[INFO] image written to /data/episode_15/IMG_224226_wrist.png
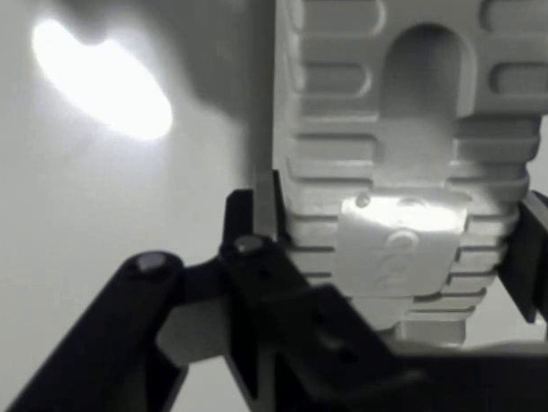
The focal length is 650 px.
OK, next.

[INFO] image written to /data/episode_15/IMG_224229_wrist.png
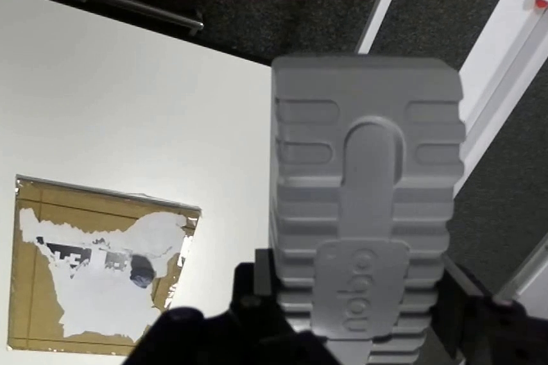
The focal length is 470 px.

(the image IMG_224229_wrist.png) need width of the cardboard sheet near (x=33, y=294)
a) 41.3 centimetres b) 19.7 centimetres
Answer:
b
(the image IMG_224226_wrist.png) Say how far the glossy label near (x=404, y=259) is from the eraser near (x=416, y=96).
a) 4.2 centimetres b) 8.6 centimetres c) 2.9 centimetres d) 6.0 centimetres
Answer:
a
